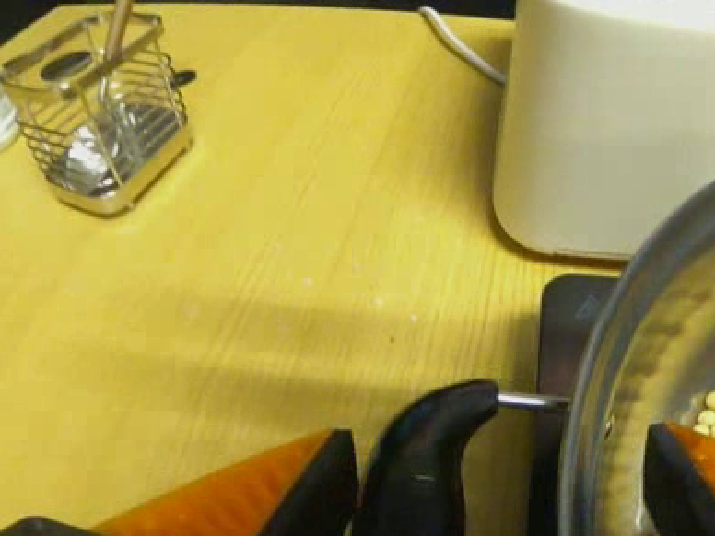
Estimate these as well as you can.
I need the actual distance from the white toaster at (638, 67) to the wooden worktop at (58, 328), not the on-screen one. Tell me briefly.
approx 0.327 m
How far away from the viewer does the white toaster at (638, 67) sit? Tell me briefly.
About 0.196 m from the camera.
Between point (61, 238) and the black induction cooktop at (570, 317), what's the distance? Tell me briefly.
0.307 m or so.
